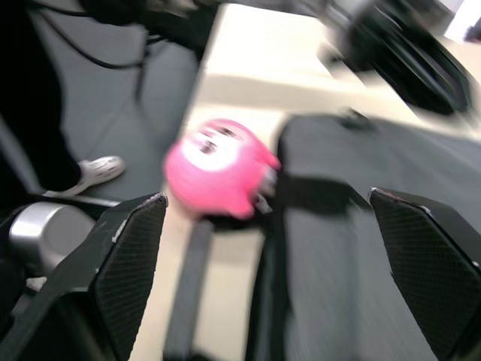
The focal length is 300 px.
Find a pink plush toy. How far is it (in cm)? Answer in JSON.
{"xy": [219, 165], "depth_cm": 21.6}
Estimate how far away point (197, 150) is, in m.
0.223
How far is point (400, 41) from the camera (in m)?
0.199
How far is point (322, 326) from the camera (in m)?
0.166
